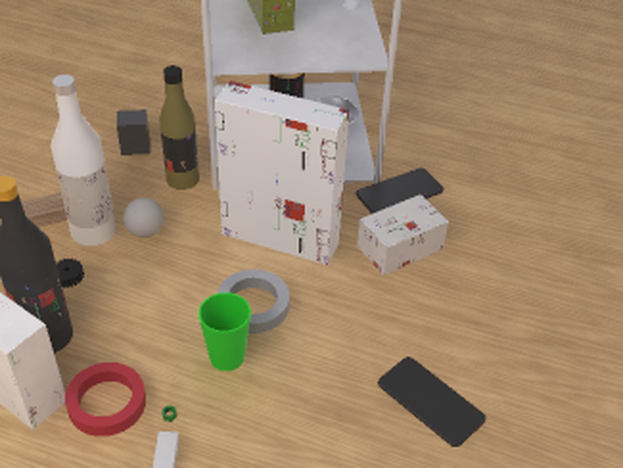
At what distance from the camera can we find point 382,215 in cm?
140.2

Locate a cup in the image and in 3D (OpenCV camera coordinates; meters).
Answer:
(225, 317), at (-0.126, 0.122, 1.243)

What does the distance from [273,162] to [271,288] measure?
203 millimetres

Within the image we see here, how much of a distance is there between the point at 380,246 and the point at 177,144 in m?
0.39

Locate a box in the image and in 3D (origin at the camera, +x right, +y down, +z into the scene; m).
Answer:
(14, 357), at (-0.372, 0.155, 1.058)

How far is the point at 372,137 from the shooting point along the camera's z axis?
1.66 meters

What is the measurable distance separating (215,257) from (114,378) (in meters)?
0.28

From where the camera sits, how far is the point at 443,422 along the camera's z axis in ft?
3.89

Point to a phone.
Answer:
(432, 401)

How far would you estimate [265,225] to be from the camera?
1.40 meters

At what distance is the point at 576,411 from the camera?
121.7cm

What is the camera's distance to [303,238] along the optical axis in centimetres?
138.4

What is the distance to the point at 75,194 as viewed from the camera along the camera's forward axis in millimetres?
1340

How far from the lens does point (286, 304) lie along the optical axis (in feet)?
4.30

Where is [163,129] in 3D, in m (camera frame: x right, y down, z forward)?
(-0.250, -0.177, 1.444)

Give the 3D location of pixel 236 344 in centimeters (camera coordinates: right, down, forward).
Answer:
(-10.6, 15.5, 119.7)
